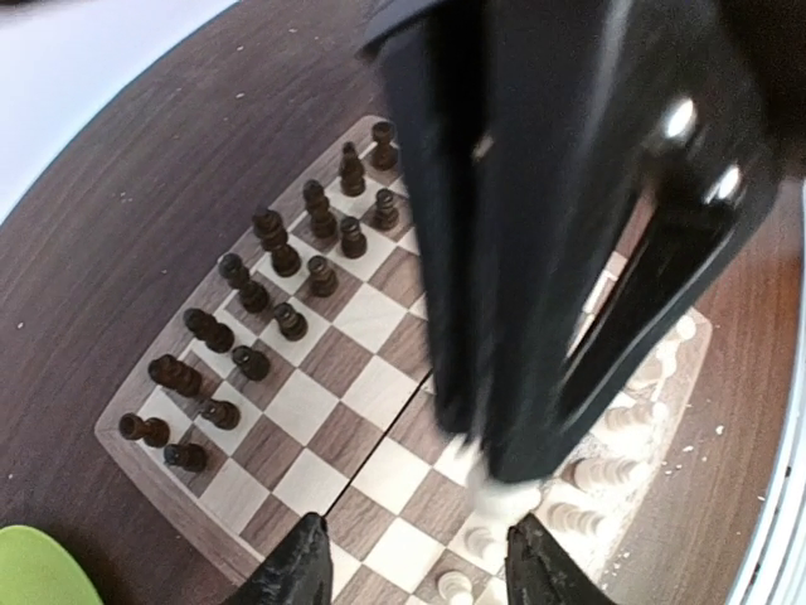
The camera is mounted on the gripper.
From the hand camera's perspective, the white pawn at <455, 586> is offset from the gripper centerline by 10.2 cm down.
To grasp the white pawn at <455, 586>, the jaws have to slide right.
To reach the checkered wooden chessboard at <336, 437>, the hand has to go left.
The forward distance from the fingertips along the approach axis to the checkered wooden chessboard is 10.0 cm.
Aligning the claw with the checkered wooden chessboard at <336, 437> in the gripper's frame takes 4.1 cm left and 5.6 cm down.
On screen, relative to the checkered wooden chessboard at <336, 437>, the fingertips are lower.
